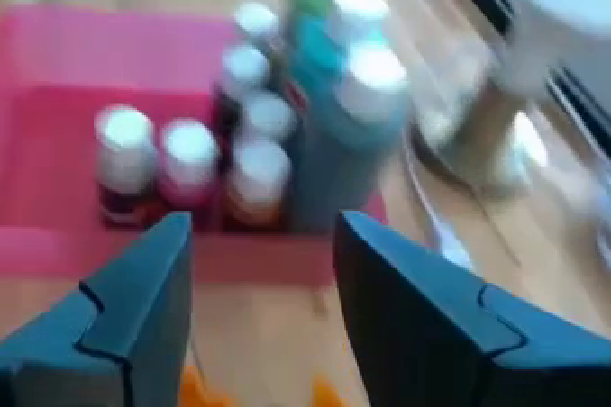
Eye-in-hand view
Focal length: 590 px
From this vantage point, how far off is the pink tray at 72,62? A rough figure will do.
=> approx. 45 centimeters
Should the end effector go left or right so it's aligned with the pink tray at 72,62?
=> left
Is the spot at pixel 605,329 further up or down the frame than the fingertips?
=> down
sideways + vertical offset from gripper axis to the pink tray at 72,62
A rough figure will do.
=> left 12 centimeters / down 5 centimeters
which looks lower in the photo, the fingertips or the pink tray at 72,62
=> the fingertips
